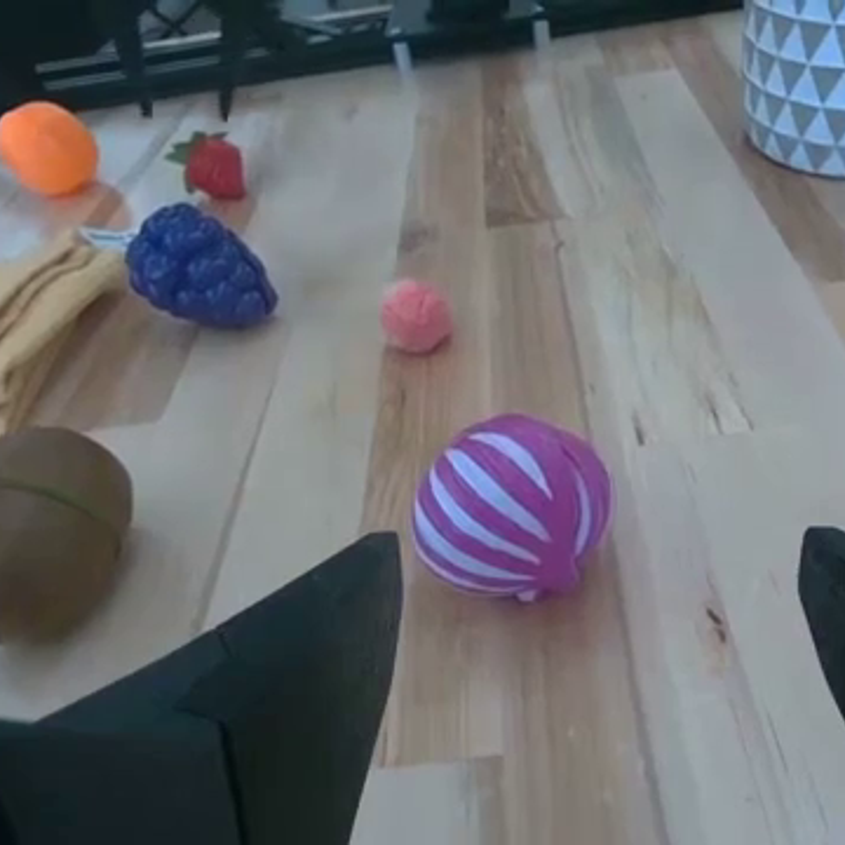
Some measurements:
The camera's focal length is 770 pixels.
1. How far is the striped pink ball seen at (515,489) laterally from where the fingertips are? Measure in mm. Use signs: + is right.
-14
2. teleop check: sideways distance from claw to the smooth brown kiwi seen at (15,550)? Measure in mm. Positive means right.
-149
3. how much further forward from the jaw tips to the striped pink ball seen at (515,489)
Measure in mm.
74
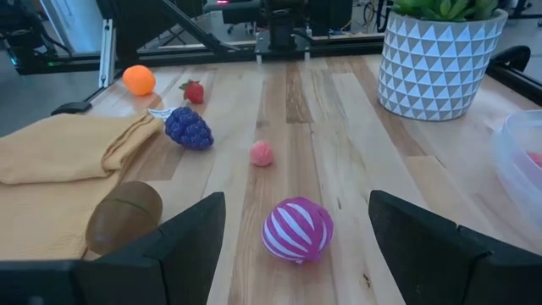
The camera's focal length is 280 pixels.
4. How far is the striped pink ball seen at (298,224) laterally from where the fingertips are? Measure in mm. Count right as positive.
8
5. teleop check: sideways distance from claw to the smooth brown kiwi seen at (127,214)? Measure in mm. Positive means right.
-125
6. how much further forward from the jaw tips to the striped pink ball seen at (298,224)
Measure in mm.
68
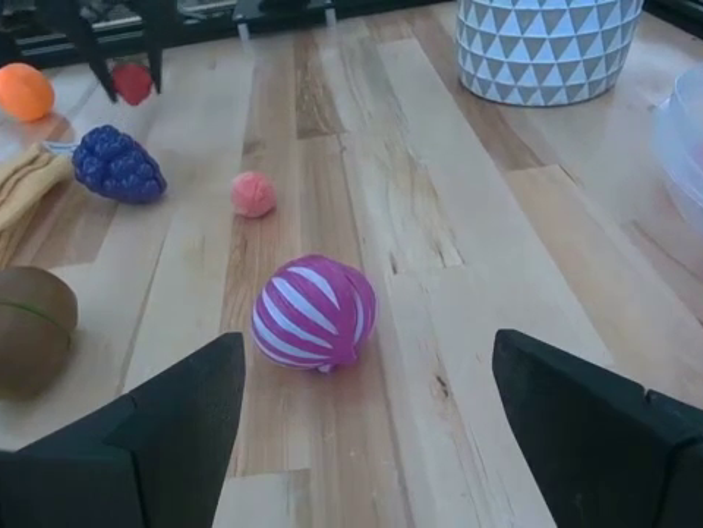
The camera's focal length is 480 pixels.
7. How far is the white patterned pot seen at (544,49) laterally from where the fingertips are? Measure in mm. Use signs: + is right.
141
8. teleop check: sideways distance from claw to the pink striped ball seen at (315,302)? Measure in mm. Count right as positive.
-14
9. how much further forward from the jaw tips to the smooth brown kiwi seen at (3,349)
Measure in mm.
82
